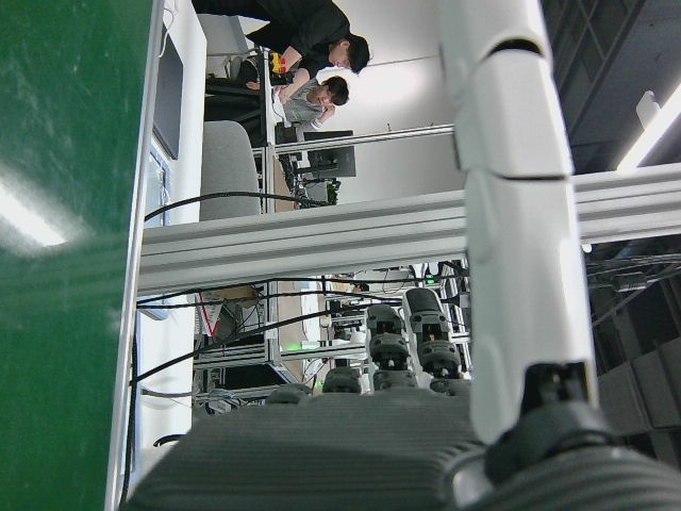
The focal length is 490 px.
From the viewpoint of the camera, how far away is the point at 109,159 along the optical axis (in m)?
0.304

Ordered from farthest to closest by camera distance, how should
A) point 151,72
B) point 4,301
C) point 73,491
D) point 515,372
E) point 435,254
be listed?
point 435,254 → point 151,72 → point 73,491 → point 4,301 → point 515,372

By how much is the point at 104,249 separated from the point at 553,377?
27.8 centimetres

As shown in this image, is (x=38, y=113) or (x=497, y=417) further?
(x=38, y=113)

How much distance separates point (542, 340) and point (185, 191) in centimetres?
126.0

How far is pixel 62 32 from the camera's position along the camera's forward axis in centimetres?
26.3

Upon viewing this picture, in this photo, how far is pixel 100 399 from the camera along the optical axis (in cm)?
26.6

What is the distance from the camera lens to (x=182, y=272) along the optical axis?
0.463m

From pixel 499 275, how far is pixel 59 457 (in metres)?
0.233

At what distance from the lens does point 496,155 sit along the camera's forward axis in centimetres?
7.5

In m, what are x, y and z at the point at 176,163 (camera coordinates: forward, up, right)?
(1.193, 0.231, -0.401)

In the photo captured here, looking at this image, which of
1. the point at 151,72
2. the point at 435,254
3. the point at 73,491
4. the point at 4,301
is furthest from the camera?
the point at 435,254

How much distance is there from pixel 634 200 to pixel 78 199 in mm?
450

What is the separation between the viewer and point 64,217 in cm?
24.8

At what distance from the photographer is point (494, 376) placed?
71 millimetres

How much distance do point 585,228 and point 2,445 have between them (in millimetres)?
451

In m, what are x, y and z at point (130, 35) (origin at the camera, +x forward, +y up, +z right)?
(0.357, 0.162, -0.154)

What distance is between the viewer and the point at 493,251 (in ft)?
0.238

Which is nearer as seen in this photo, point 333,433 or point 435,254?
point 333,433

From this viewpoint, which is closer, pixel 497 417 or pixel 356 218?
pixel 497 417

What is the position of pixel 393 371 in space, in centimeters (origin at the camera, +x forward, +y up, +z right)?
(20.4, -4.6, 2.1)

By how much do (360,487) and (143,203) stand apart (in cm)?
32.4

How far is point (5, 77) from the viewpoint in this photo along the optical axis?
0.213 meters
